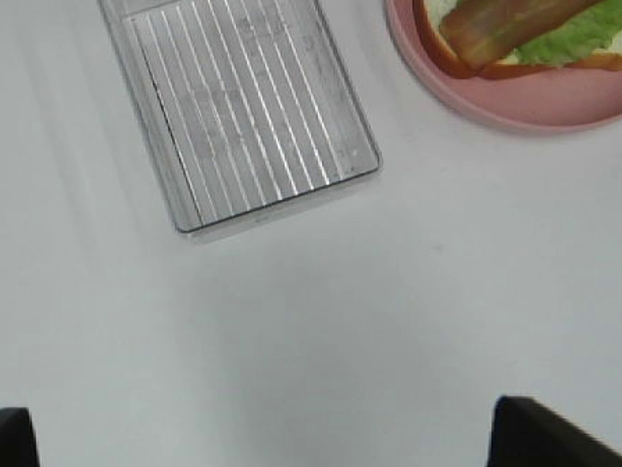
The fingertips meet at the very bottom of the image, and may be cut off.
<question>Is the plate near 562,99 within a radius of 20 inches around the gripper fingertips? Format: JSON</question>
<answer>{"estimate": true}</answer>
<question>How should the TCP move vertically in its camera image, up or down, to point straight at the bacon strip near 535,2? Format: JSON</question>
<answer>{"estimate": "up"}</answer>
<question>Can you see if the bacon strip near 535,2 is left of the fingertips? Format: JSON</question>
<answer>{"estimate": false}</answer>
